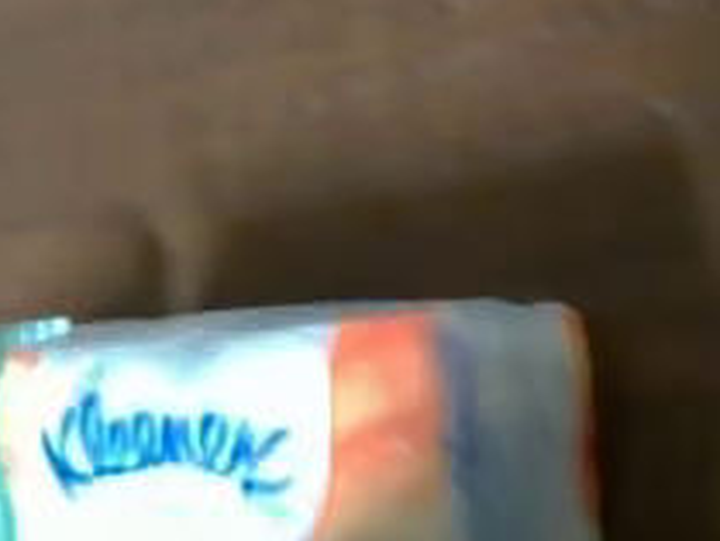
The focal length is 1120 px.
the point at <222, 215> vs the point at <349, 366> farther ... The point at <222, 215>.
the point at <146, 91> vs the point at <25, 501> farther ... The point at <146, 91>.
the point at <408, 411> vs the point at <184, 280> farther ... The point at <184, 280>.
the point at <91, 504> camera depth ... 0.097 m.
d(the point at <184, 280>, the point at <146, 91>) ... 0.023 m.
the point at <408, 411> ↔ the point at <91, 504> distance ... 0.031 m.
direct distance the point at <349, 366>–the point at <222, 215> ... 0.049 m.
